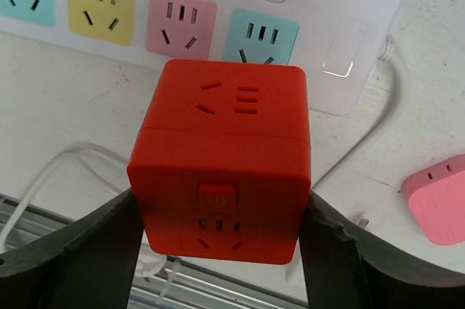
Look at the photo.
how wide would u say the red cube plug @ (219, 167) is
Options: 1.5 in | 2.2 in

2.2 in

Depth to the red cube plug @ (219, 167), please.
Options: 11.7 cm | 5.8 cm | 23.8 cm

11.7 cm

